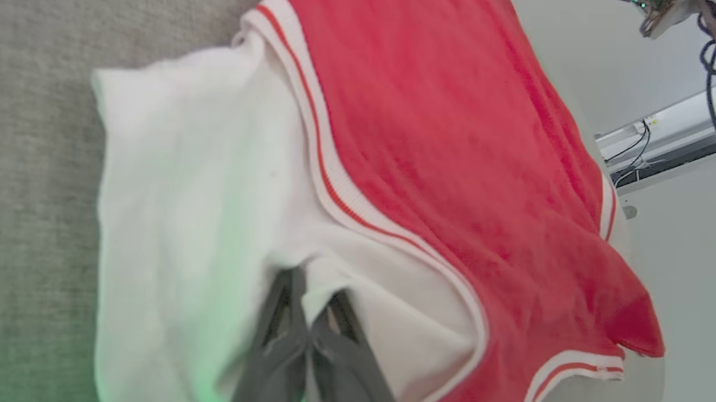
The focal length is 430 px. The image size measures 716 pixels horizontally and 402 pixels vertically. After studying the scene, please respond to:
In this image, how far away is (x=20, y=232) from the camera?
7.9 cm

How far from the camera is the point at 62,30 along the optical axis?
3.74 inches

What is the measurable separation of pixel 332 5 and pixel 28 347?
15.2 cm

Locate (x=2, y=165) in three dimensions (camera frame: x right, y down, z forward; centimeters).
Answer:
(-7.3, -0.7, 7.9)

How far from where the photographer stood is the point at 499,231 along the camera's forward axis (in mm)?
207

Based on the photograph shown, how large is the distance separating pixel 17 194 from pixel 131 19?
0.056 m

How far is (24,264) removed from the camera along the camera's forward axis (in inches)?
3.10

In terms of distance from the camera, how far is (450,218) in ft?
0.641

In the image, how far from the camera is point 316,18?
6.48 inches

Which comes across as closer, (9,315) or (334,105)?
(9,315)

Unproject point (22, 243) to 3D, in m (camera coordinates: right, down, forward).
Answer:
(-0.068, 0.009, 0.079)

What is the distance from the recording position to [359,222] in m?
0.142

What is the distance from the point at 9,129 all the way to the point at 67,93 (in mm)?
15

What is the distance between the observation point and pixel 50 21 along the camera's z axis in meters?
0.094

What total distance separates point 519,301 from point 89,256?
0.584 feet

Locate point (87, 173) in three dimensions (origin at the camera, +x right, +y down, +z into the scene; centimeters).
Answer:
(-6.1, -0.6, 9.1)

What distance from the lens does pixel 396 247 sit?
0.486 ft

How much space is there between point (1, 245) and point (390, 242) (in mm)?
108

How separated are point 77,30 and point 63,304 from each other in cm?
6.6
